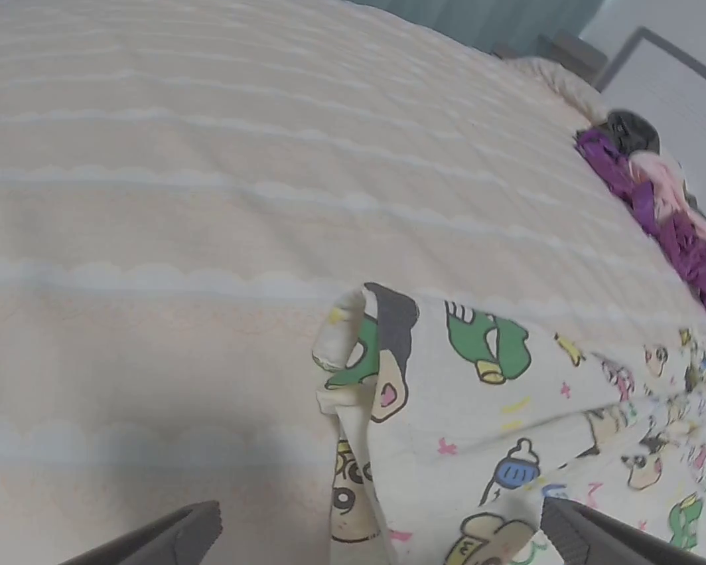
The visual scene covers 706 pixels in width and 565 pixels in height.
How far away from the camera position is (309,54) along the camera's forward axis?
41.2cm

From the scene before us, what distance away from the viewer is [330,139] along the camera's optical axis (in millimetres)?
274

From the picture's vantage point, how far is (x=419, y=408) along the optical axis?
0.348ft

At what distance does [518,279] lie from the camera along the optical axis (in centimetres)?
23.4

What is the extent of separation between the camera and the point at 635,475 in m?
0.131

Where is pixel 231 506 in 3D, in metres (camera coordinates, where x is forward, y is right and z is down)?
(0.099, -0.043, 0.074)

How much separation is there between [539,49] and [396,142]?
67.26 inches

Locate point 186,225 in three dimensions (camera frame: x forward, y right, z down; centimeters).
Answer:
(17.2, -8.6, -3.1)

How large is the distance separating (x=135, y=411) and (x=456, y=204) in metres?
0.255

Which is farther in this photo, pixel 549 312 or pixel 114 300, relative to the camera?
pixel 549 312

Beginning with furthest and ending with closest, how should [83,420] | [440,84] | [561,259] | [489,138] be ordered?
[440,84]
[489,138]
[561,259]
[83,420]

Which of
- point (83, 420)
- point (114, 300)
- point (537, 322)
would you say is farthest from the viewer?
point (537, 322)

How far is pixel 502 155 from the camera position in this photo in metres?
0.392

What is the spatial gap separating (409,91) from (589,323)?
0.361m

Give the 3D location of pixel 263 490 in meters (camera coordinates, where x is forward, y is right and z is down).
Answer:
(0.106, -0.033, 0.072)

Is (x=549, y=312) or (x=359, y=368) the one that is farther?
(x=549, y=312)

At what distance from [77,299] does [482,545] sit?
0.593ft

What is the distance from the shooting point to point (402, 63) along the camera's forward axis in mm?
521

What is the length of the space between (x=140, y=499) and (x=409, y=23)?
1.183 meters

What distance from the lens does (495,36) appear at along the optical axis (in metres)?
1.344

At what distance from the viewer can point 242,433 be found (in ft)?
0.383

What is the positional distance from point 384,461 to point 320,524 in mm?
40
